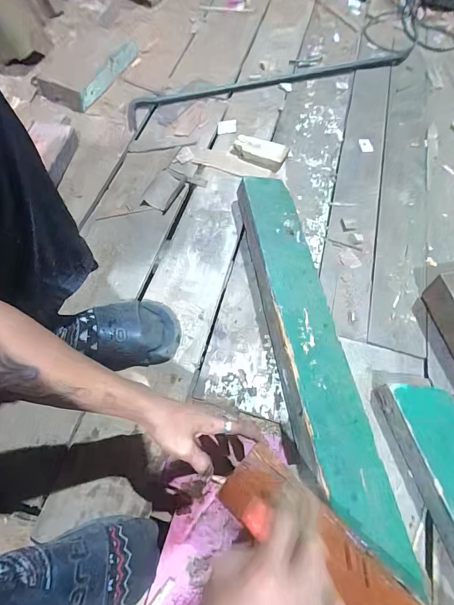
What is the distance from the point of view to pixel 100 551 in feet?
1.447

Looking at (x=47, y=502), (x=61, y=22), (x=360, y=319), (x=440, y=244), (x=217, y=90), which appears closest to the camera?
(x=47, y=502)

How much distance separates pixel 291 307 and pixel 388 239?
0.320 meters

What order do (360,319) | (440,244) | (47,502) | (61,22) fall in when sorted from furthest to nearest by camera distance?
(61,22), (440,244), (360,319), (47,502)

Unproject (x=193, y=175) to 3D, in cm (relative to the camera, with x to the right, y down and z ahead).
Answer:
(-8.2, -30.7, 82.1)

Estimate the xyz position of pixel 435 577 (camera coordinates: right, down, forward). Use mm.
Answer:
(285, 377, 497)

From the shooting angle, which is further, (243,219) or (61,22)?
(61,22)

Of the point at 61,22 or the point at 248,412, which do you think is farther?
the point at 61,22

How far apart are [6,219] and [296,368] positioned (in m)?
0.441

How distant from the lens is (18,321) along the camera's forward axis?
0.338m

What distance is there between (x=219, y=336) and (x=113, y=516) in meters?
0.323

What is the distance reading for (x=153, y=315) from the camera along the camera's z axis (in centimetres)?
62.7

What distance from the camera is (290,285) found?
24.56 inches

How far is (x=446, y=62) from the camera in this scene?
1009mm

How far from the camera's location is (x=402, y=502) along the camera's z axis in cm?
53.8

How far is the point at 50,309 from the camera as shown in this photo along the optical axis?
47.8 cm

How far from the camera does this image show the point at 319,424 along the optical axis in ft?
1.715

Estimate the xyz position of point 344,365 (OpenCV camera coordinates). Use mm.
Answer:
(189, 102, 568)

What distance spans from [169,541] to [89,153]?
2.814 feet

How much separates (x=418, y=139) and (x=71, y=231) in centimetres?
88.6

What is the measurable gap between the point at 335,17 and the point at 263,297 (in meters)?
1.090

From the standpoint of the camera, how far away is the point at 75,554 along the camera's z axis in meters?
0.423

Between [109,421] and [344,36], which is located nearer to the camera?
[109,421]
